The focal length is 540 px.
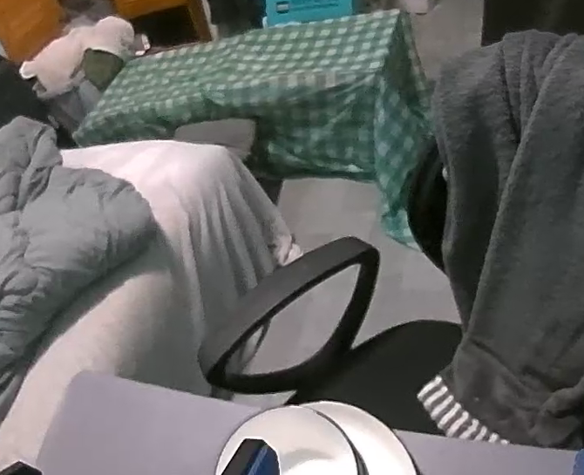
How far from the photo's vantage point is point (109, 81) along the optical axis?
6.283 ft

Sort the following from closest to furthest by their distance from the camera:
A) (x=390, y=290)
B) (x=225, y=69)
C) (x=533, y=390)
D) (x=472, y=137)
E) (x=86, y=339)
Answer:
(x=472, y=137) < (x=533, y=390) < (x=86, y=339) < (x=390, y=290) < (x=225, y=69)

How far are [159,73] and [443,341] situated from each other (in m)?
1.504

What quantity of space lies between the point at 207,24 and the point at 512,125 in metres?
1.960

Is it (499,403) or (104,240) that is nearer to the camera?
(499,403)

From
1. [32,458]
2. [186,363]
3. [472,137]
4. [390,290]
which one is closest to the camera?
[472,137]

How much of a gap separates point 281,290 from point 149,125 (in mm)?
1210

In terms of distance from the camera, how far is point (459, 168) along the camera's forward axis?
528mm

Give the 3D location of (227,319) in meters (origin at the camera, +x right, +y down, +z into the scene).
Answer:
(-0.082, 0.099, 0.665)

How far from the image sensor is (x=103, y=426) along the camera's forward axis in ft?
1.788

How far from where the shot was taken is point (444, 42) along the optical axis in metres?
2.093

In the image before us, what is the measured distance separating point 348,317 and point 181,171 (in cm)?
63.6

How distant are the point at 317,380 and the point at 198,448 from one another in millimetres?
280

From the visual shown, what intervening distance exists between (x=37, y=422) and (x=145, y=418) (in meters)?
0.499

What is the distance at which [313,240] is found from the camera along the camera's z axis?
5.065 feet

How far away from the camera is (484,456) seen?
0.399m

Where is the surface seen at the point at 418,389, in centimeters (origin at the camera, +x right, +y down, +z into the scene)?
(16.6, 20.1, 67.9)

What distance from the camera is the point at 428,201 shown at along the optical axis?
596mm

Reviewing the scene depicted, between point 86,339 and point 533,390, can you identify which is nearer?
point 533,390

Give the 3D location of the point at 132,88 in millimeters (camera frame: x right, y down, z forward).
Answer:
(-585, -534, 1819)

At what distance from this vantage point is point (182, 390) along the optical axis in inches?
43.74

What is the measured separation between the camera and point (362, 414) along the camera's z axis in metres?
0.413
